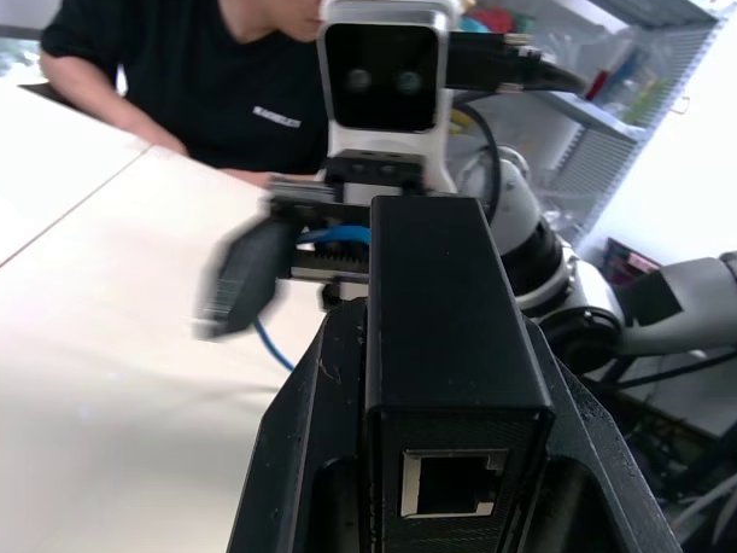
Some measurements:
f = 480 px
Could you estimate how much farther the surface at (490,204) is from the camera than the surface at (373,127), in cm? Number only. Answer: 8.9
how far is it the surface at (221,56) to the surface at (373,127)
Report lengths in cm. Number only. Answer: 73.0
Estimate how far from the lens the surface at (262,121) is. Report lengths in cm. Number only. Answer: 83.0
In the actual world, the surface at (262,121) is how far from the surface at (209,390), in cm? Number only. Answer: 62.2
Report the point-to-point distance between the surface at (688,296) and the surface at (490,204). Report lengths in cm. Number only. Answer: 17.9
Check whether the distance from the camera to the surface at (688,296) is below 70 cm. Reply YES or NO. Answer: YES
